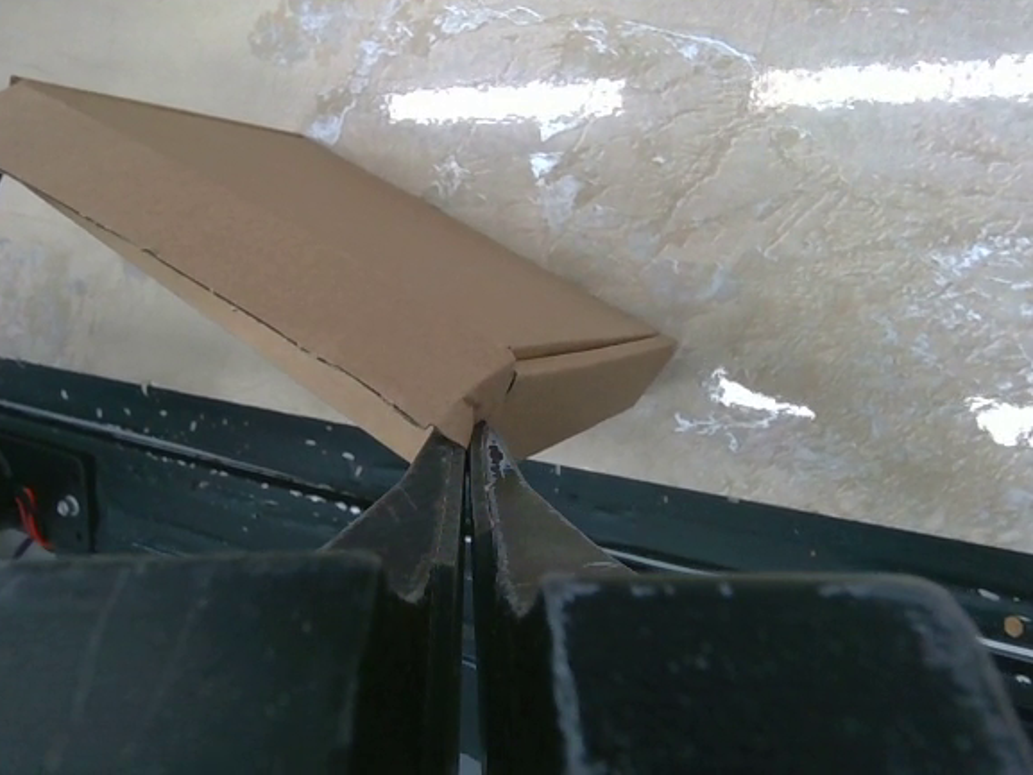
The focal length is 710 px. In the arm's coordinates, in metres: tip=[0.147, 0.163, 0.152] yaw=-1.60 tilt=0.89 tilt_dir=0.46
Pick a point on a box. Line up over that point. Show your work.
Box: pixel (385, 305)
Spot straight below the gripper: (538, 412)
Offset right in the picture ≈ -0.025 m
Offset up in the picture ≈ 0.028 m
Picture right, in the arm's axes = (cos(yaw), sin(yaw)) = (cos(-1.60), sin(-1.60)) = (-0.029, -1.000)
Picture up, in the arm's axes = (-sin(yaw), cos(yaw)) = (1.000, -0.029)
Move = offset right × picture right + offset up × picture up = -0.025 × (-0.029, -1.000) + 0.028 × (1.000, -0.029) = (0.029, 0.024) m
Target = tip + move = (0.147, 0.163) + (0.029, 0.024) = (0.176, 0.187) m
Distance to move = √(0.029² + 0.024²) = 0.038 m
Lined up before the move (within 0.02 m)? 0.038 ≥ 0.02, so no
